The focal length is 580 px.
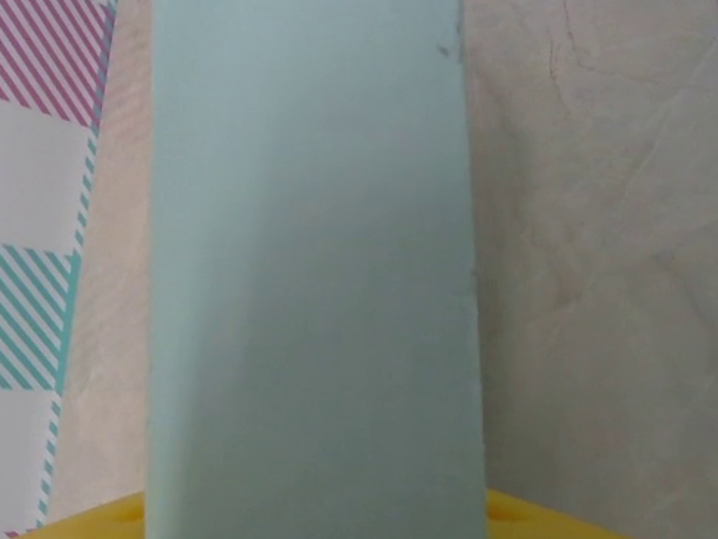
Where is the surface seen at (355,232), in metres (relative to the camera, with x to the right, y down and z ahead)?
(-0.001, -0.004, 0.069)

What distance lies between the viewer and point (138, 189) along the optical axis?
298 millimetres

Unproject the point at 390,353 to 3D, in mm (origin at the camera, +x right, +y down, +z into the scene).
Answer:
(4, 10, 68)

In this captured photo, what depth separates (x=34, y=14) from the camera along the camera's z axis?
357mm

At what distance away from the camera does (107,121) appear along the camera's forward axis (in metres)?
0.34

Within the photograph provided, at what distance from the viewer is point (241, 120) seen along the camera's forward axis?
0.228 ft

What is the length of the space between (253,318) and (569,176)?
0.11 meters

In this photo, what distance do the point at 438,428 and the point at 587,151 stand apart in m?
0.10

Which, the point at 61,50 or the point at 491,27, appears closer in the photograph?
the point at 491,27

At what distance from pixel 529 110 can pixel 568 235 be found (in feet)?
0.12

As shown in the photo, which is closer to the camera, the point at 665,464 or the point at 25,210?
the point at 665,464

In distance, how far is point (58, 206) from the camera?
0.36m

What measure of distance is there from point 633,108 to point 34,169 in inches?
13.43

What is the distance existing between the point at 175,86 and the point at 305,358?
0.04 metres

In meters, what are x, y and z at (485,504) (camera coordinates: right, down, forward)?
(0.015, 0.027, 0.068)

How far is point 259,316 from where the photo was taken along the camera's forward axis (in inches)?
2.62

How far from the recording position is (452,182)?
0.07 metres

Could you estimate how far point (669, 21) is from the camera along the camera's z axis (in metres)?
0.14

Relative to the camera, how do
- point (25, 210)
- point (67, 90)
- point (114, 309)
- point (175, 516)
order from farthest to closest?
point (67, 90) → point (25, 210) → point (114, 309) → point (175, 516)

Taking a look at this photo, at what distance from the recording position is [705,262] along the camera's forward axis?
0.13 metres

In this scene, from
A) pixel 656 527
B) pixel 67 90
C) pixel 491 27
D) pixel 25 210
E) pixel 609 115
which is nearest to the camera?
pixel 656 527

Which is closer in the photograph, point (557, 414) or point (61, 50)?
point (557, 414)

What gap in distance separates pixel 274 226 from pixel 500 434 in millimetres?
104
